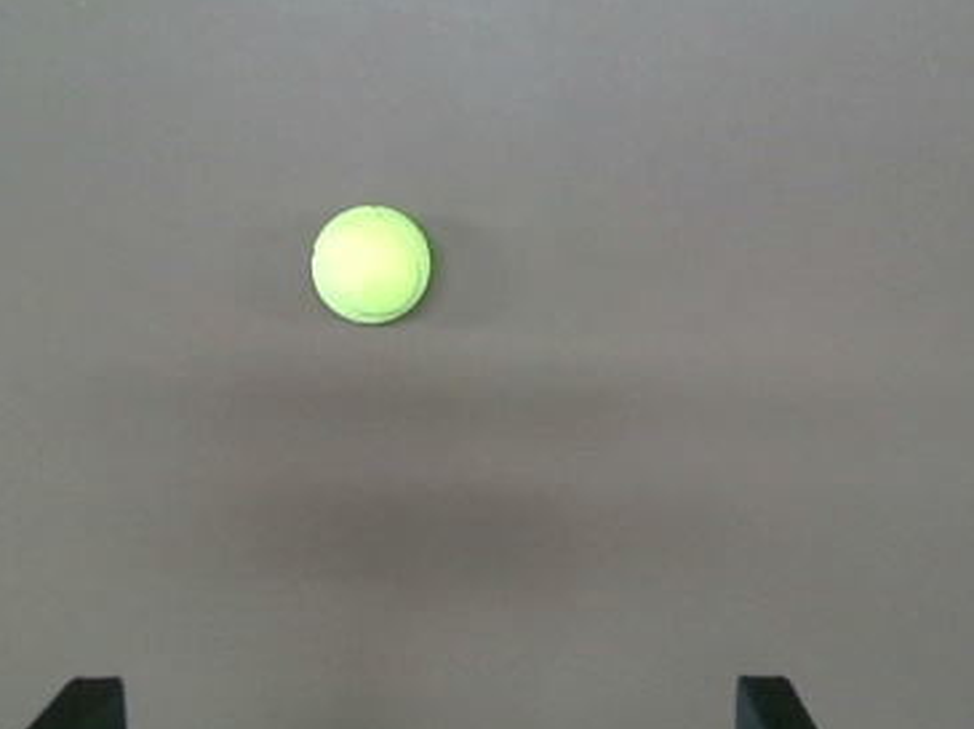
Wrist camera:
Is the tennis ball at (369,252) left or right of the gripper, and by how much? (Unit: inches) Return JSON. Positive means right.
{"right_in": -2.4}
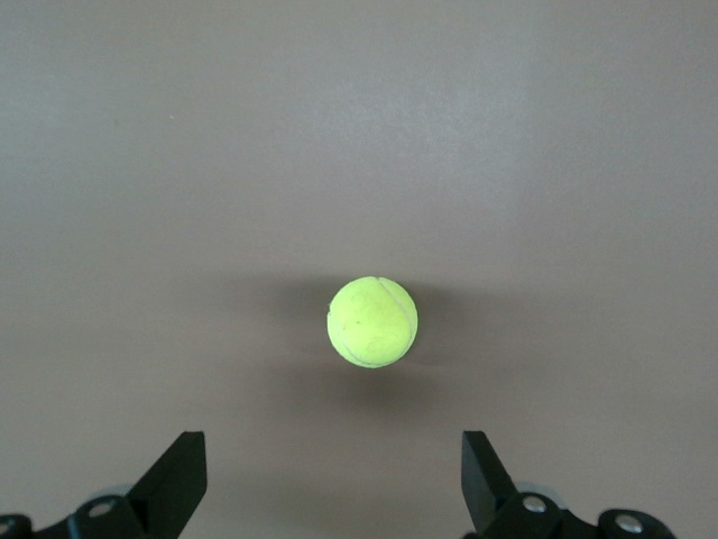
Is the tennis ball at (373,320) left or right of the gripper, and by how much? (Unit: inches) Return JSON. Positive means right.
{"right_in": 0.7}
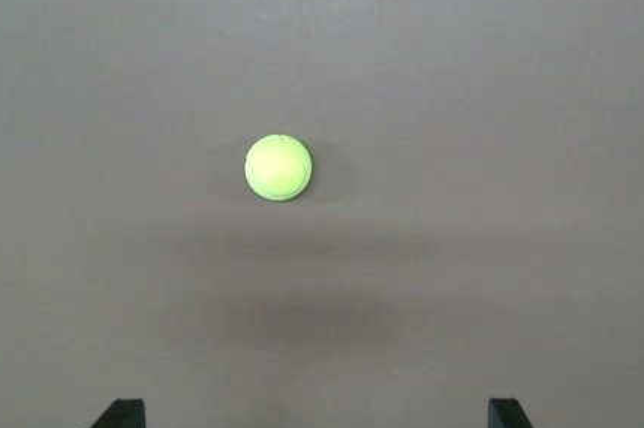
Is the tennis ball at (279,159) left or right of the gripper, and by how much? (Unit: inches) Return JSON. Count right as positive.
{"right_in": -2.5}
